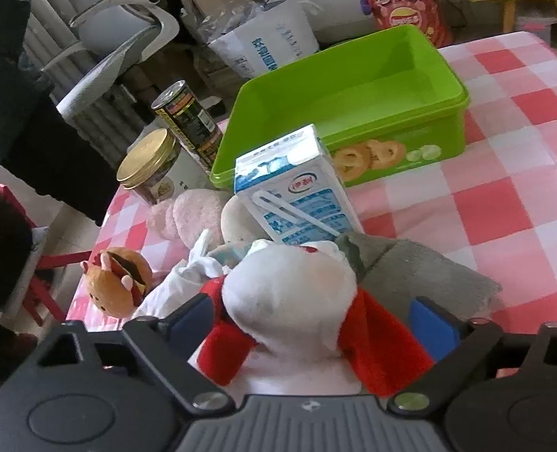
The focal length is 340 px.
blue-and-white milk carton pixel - (294,191)
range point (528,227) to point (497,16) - 1059 mm
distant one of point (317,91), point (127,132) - Point (127,132)
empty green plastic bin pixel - (354,104)
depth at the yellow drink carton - Not in frame
